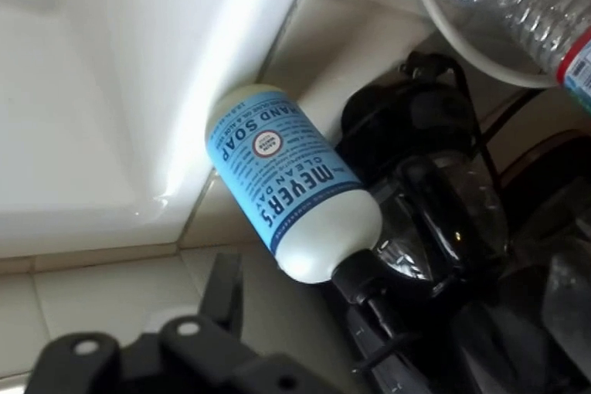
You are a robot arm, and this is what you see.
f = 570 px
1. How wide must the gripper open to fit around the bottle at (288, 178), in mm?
Approx. 64 mm
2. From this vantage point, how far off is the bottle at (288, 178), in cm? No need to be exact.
Approx. 31 cm
